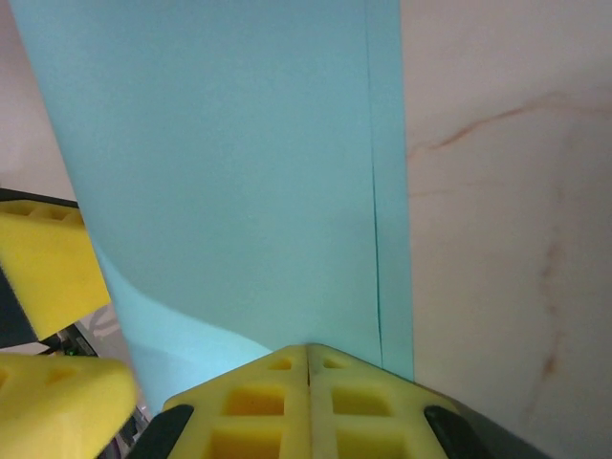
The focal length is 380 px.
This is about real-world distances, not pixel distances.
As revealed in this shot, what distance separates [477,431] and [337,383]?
25 millimetres

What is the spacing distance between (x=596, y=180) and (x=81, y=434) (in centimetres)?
10.0

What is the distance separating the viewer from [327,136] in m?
0.067

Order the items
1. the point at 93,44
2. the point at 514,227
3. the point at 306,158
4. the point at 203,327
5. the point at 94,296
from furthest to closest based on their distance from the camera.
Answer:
the point at 94,296 → the point at 203,327 → the point at 93,44 → the point at 306,158 → the point at 514,227

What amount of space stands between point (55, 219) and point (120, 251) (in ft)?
0.138

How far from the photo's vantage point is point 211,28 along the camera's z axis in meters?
0.074

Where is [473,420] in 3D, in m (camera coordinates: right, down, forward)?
(0.029, 0.033, 0.064)

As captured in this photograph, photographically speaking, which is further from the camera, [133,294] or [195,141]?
[133,294]

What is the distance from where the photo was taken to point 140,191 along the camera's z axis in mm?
110

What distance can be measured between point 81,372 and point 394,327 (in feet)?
0.221

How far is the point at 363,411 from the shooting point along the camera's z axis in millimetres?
73

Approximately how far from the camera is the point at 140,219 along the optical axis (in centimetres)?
11.5

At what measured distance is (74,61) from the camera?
101 mm

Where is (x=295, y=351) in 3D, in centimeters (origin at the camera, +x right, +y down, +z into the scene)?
(-0.2, 2.8, 8.6)

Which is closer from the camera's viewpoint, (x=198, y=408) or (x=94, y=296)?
(x=198, y=408)

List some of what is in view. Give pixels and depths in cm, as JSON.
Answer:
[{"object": "paper", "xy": [220, 162], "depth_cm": 8.8}]

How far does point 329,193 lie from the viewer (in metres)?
0.071

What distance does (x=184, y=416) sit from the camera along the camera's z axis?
6.1 cm
